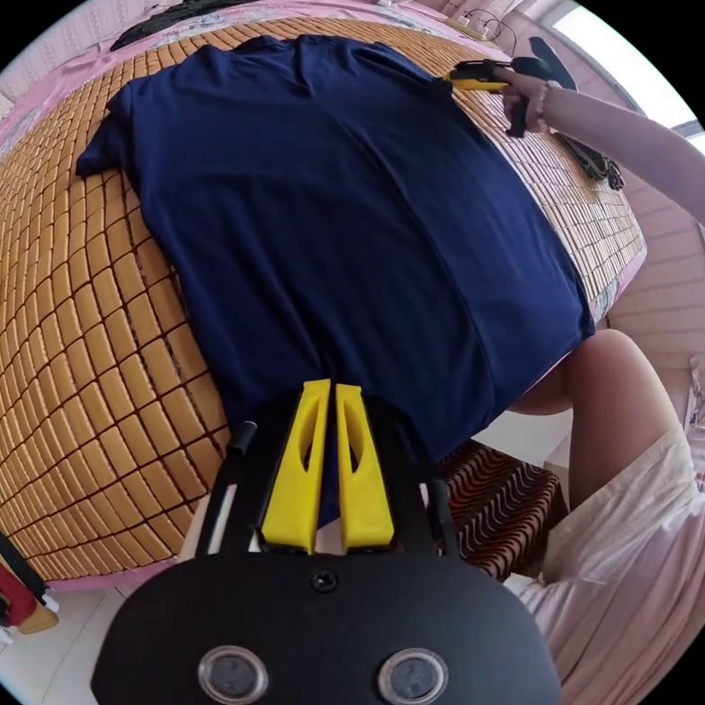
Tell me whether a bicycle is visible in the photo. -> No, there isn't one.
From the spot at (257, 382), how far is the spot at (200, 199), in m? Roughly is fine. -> 0.18
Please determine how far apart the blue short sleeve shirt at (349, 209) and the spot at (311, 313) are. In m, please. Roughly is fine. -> 0.11
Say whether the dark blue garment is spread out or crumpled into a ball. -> Spread out
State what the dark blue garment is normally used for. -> It is worn to cover the upper body.
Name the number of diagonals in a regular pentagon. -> Five
